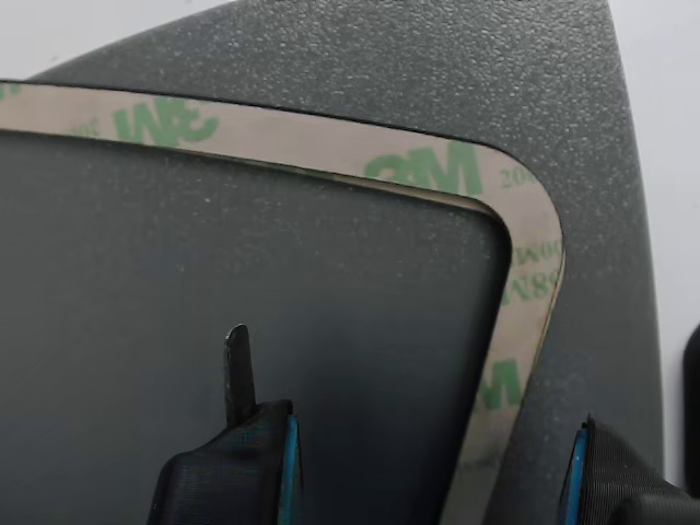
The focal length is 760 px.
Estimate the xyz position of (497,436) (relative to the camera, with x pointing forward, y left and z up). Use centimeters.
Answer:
(16.4, -3.0, -3.5)

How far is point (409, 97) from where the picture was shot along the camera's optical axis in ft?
0.51

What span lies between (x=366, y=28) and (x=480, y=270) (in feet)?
0.19

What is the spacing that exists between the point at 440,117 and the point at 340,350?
5.8 centimetres

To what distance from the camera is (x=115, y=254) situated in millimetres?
170

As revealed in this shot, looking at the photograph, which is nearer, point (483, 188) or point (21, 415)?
point (483, 188)

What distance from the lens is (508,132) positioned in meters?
0.15

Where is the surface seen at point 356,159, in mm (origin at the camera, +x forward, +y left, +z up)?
(147, 1, 24)

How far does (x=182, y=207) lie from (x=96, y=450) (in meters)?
0.07

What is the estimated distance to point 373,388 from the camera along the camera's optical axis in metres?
0.18

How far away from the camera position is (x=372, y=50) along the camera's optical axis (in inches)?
5.97

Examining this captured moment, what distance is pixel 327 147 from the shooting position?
0.481 ft

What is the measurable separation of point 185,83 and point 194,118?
0.01 metres

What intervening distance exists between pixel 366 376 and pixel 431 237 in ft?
0.12

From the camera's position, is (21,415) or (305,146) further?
(21,415)

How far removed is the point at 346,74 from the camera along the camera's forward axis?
15.4cm

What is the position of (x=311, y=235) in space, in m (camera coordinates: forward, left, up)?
(0.166, 0.011, 0.010)

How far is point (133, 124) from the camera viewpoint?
0.483 ft

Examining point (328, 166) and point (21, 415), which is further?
point (21, 415)

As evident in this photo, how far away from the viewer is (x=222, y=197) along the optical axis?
0.16 metres

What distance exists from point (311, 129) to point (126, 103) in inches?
1.56
